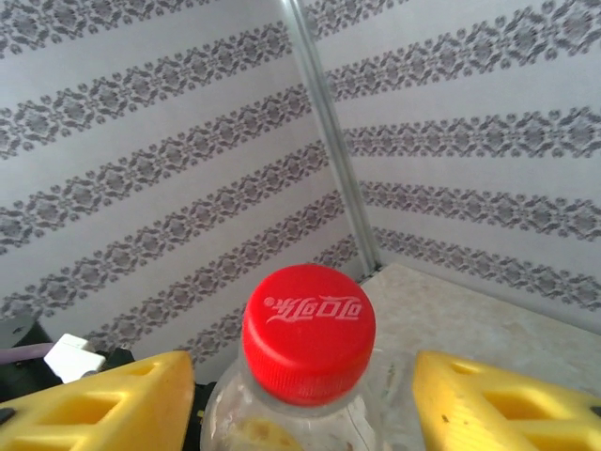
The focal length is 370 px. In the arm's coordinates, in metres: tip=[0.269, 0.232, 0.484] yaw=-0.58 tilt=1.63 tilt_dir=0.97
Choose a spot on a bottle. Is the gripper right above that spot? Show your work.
Bottle: pixel (293, 394)
Going straight down, the gripper lands at: (303, 369)
Gap right in the image ≈ 0.000 m
Gap up in the image ≈ -0.014 m
Image right, in the arm's axes = (cos(yaw), sin(yaw)) = (cos(-0.58), sin(-0.58)) = (0.836, -0.548)
Image up, in the arm's axes = (-sin(yaw), cos(yaw)) = (0.548, 0.836)
Move = gap right × image right + gap up × image up = 0.000 × (0.836, -0.548) + (-0.014) × (0.548, 0.836) = (-0.008, -0.012) m
New position = tip + move = (0.269, 0.232) + (-0.008, -0.012) = (0.261, 0.220) m
Length of the move = √((-0.008)² + (-0.012)²) = 0.014 m
Lined up (within 0.02 m)? 0.014 < 0.02, so yes
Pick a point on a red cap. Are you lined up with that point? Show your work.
Red cap: pixel (310, 319)
Going straight down, the gripper lands at: (303, 369)
Gap right in the image ≈ 0.009 m
Gap up in the image ≈ -0.008 m (measured in the arm's xy plane; from this camera angle, the point appears above the landing spot)
Image right, in the arm's axes = (cos(yaw), sin(yaw)) = (cos(-0.58), sin(-0.58)) = (0.836, -0.548)
Image up, in the arm's axes = (-sin(yaw), cos(yaw)) = (0.548, 0.836)
Move = gap right × image right + gap up × image up = 0.009 × (0.836, -0.548) + (-0.008) × (0.548, 0.836) = (0.003, -0.012) m
New position = tip + move = (0.269, 0.232) + (0.003, -0.012) = (0.272, 0.220) m
Length of the move = √(0.003² + (-0.012)²) = 0.012 m
Lined up (within 0.02 m)? 0.012 < 0.02, so yes
